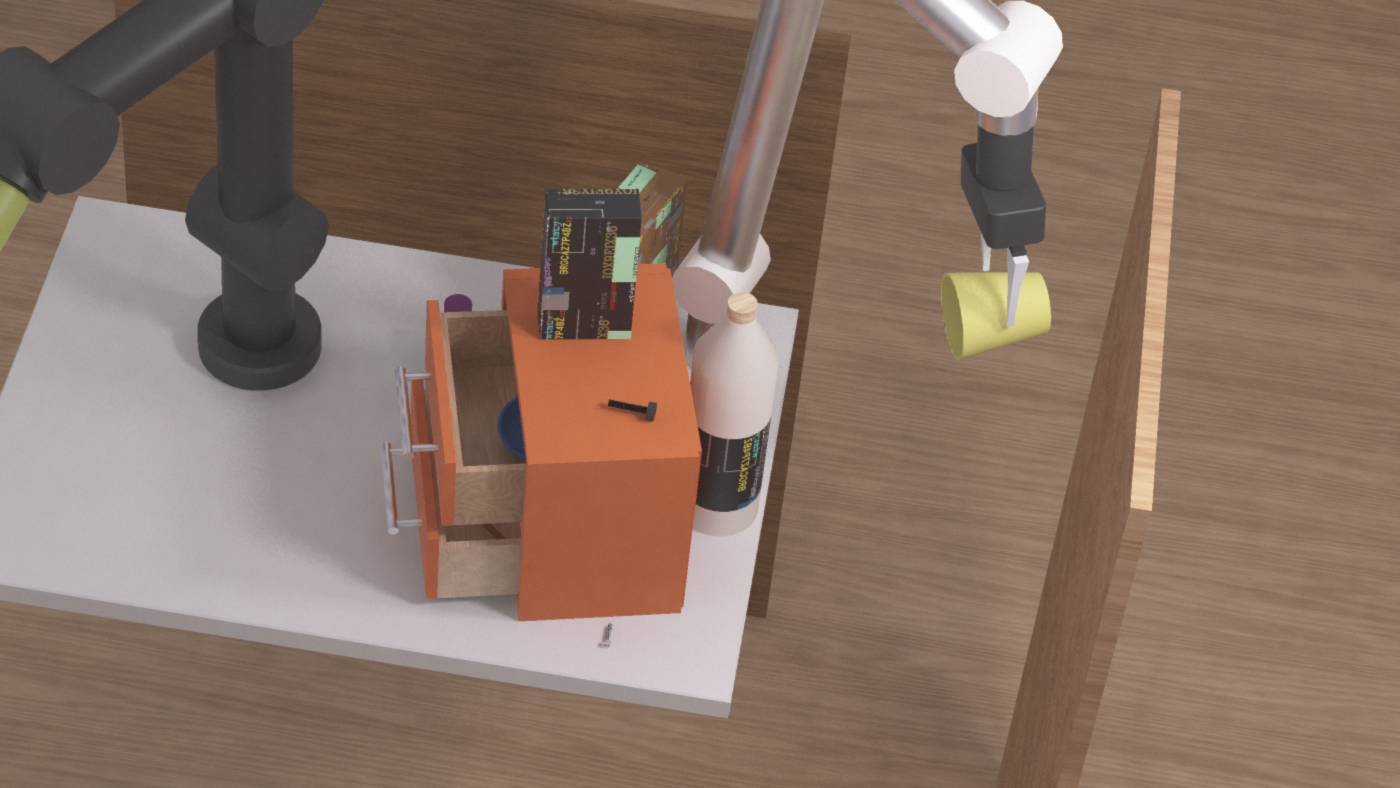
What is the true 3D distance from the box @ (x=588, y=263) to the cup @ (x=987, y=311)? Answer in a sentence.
I get 0.4 m.

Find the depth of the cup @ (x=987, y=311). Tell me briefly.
Maybe 3.5 m.

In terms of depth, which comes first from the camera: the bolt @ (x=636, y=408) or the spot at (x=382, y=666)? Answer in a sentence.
It's the bolt @ (x=636, y=408).

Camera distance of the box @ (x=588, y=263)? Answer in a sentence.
Its depth is about 3.4 m.

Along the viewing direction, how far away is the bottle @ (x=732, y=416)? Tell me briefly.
Looks like 3.5 m.

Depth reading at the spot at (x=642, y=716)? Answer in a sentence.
I'd say 4.5 m.

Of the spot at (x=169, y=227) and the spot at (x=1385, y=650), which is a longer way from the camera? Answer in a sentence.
My answer is the spot at (x=1385, y=650).

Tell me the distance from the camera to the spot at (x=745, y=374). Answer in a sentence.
It's roughly 3.4 m from the lens.

